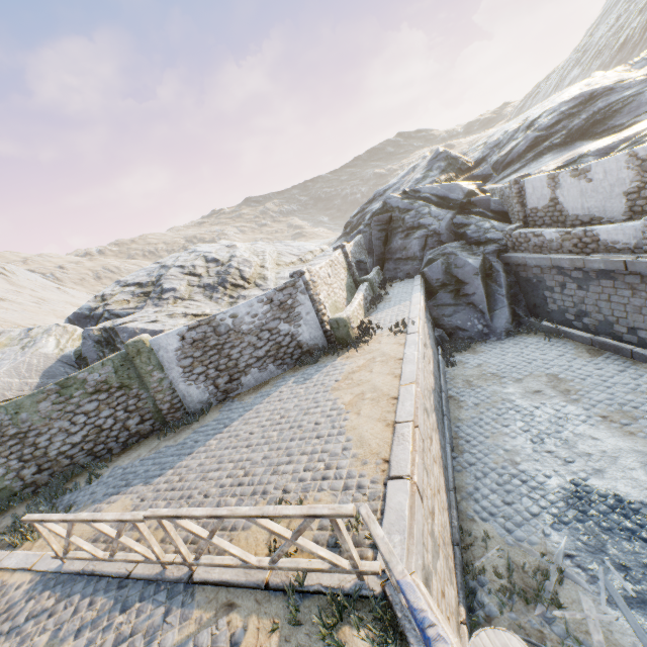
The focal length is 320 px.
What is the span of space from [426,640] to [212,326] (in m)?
10.1

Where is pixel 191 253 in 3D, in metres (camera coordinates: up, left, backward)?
(5.01, 9.40, -23.05)

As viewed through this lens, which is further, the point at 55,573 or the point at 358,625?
the point at 55,573

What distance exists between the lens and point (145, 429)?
1098cm

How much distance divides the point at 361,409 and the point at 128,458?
7670 mm

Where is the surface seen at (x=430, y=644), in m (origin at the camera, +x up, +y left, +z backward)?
(-2.32, -0.77, -2.34)

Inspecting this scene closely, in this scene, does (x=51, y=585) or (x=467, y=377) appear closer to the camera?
(x=51, y=585)

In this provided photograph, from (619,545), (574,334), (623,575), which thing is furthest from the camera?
(574,334)

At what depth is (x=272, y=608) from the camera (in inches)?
166

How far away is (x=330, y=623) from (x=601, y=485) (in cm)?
724

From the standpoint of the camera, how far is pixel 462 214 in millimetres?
17781

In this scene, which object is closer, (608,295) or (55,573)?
(55,573)

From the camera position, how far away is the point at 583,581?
5.90 m

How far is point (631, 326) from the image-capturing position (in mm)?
10586

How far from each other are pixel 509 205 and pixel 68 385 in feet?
66.5

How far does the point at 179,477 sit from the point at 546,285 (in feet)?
49.9

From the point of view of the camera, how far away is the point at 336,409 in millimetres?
8164

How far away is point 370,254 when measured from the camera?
22062 millimetres

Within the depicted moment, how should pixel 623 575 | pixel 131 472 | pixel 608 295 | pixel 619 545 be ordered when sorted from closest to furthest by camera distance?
1. pixel 623 575
2. pixel 619 545
3. pixel 131 472
4. pixel 608 295

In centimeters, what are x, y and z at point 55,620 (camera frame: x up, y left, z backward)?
(-490, 444, -535)

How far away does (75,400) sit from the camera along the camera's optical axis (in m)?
10.3

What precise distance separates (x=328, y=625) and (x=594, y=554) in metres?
5.88

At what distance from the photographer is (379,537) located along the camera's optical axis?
3262 mm
